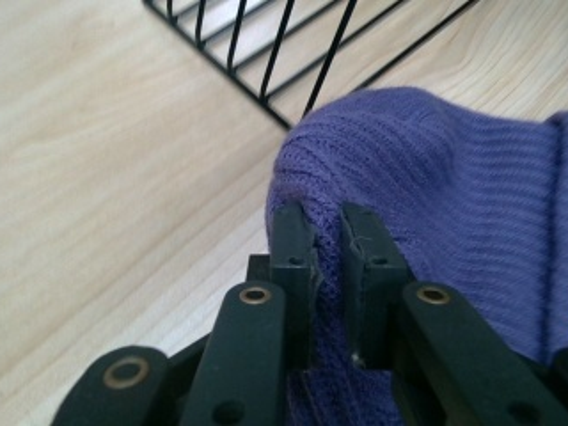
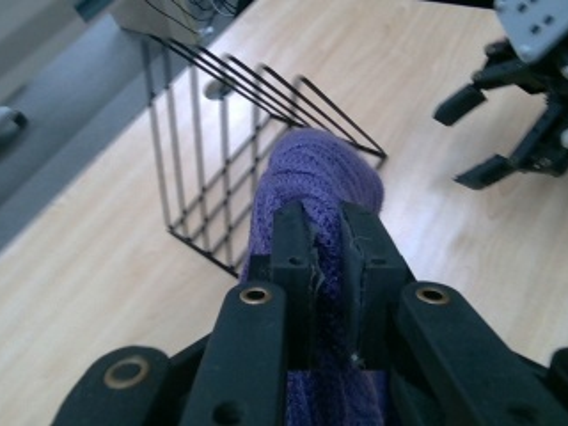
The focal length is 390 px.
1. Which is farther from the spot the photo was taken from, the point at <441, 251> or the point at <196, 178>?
the point at <196, 178>
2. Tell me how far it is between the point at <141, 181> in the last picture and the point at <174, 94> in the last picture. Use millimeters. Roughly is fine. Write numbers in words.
one hundred fifty-three millimetres
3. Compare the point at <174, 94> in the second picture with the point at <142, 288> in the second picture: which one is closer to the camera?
the point at <142, 288> in the second picture
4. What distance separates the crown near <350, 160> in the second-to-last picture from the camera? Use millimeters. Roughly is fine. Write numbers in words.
one hundred twenty-five millimetres
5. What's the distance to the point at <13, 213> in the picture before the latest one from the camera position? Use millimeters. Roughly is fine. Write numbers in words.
two hundred three millimetres
